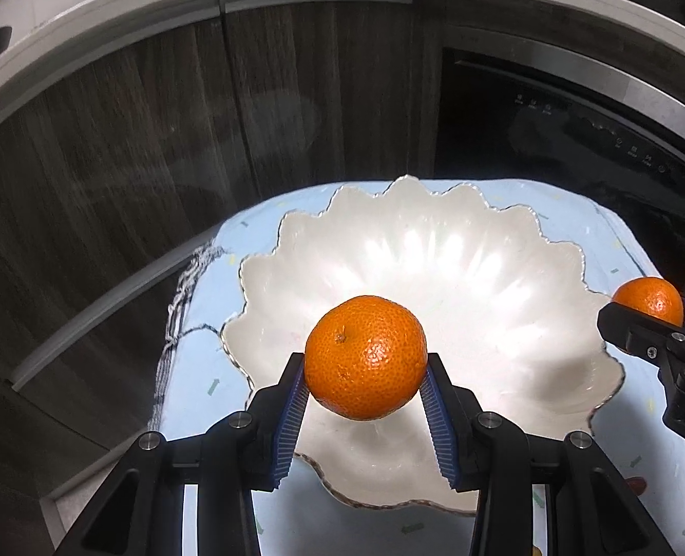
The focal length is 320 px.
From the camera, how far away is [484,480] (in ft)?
0.193

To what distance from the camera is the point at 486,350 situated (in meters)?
0.233

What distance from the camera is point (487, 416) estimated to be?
0.241 ft

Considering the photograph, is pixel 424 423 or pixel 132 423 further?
pixel 132 423

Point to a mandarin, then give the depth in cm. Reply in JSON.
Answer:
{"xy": [366, 356], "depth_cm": 9.8}

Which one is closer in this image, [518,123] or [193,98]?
[193,98]

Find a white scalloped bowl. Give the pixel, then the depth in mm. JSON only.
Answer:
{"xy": [471, 260], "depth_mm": 287}

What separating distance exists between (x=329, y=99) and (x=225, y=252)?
12.29 inches

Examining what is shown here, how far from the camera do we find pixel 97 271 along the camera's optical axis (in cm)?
36.2

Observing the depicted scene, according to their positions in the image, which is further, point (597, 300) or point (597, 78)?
point (597, 78)

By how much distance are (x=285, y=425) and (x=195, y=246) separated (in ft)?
1.459

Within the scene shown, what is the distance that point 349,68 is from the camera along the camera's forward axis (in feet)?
1.458

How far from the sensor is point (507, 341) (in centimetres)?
23.6

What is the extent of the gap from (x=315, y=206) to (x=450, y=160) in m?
0.396

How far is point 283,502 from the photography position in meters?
0.171

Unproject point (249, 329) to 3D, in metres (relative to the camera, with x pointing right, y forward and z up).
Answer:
(-0.064, 0.209, -0.035)

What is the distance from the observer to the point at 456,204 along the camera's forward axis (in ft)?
0.958

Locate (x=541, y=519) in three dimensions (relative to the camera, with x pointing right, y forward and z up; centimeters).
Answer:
(13.3, 13.5, -16.7)

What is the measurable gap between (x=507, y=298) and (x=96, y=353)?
1.989 ft
